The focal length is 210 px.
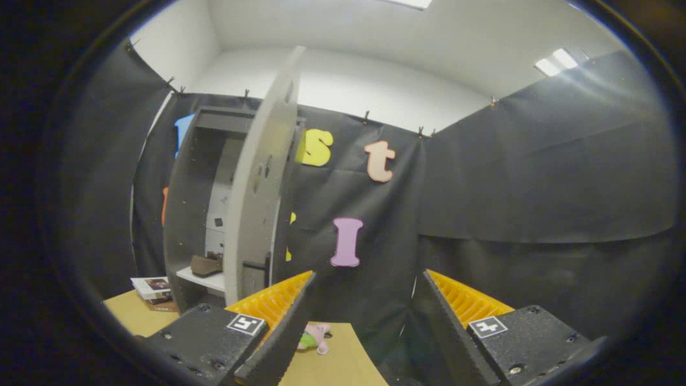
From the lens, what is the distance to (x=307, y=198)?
3.338 ft

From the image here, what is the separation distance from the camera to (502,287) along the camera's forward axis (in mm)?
489

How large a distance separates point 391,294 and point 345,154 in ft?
2.995

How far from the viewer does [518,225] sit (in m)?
0.490

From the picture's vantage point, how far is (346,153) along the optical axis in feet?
3.566

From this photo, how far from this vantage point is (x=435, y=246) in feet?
2.949

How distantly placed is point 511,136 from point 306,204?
0.970m

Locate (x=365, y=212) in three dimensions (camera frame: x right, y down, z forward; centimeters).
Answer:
(11.2, 11.6, 104.0)

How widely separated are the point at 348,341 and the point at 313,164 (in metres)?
1.008

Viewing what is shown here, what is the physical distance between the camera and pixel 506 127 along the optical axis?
1.875ft

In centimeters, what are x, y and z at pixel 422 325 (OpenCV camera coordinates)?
(38.3, 79.8, 79.8)

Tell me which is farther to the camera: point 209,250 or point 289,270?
point 289,270

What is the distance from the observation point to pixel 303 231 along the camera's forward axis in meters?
0.989

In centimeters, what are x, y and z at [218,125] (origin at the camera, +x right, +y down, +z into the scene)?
(-40.1, -23.5, 53.1)

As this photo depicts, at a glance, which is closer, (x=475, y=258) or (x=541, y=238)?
(x=541, y=238)

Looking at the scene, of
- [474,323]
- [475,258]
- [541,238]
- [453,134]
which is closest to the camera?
[474,323]

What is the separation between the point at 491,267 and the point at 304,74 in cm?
192.9

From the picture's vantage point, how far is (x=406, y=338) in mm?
867

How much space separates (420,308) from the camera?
871 mm

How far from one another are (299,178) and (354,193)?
292mm

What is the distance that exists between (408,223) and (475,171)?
1.564ft

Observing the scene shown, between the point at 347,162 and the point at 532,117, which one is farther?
the point at 347,162

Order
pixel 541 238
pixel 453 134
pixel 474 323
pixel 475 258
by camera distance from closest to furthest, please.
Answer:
pixel 474 323 → pixel 541 238 → pixel 475 258 → pixel 453 134
